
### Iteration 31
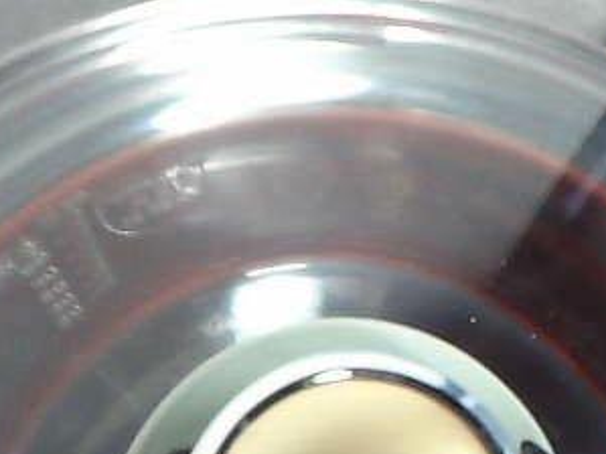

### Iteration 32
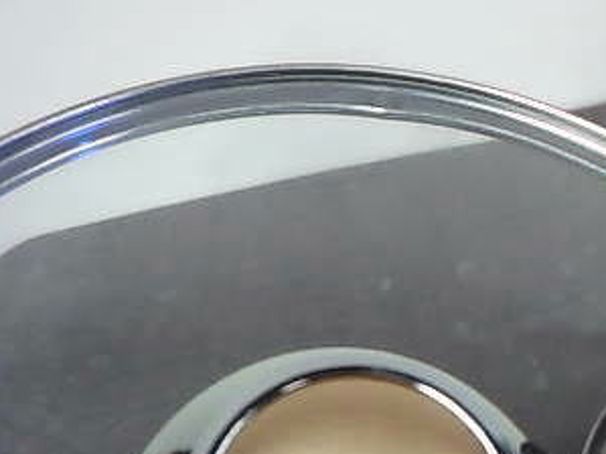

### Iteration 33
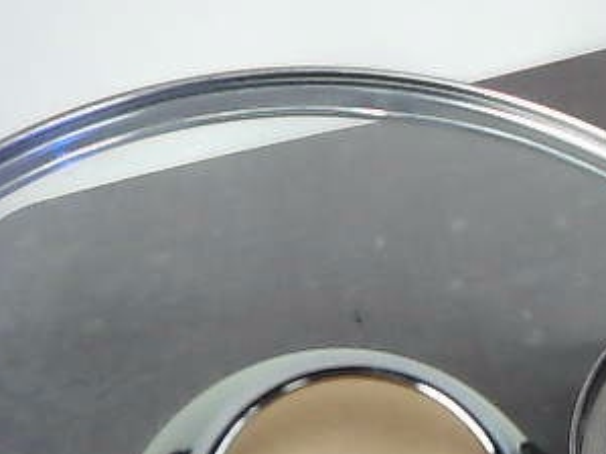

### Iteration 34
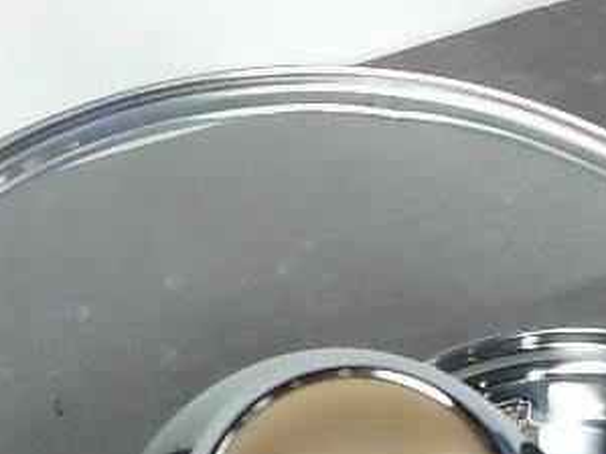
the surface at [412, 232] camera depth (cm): 66
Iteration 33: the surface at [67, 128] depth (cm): 16
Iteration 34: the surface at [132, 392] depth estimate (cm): 59
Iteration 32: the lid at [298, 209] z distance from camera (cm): 86
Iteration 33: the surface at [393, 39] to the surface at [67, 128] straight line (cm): 71
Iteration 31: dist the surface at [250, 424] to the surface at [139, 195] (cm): 8
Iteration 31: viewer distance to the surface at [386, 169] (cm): 18
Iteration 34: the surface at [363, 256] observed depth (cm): 64
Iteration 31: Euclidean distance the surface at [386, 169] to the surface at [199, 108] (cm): 4
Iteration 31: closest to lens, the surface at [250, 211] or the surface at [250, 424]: surface at [250, 424]
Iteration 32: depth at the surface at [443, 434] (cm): 10
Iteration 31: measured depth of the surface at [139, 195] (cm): 17
